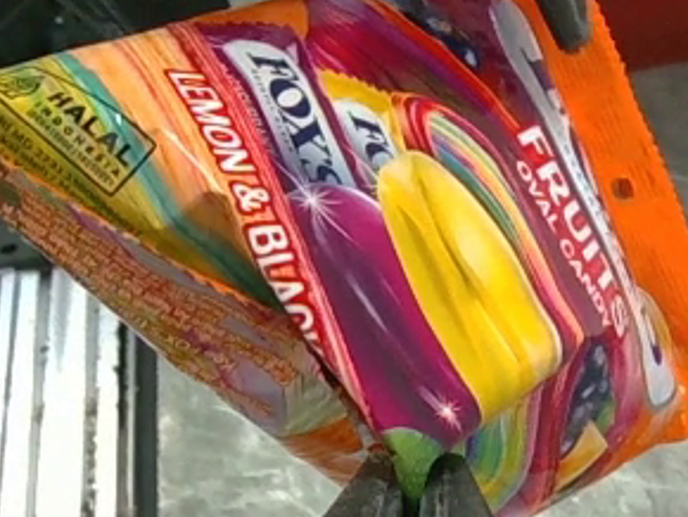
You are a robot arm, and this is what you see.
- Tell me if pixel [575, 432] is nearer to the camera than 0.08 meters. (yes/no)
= No.
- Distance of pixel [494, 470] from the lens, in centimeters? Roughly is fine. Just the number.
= 15
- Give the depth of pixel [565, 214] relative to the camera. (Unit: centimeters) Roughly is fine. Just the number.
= 17
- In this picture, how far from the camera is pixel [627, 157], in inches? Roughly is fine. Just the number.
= 7
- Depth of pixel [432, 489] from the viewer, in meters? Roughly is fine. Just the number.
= 0.12
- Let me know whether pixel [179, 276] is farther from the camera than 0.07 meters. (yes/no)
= Yes.
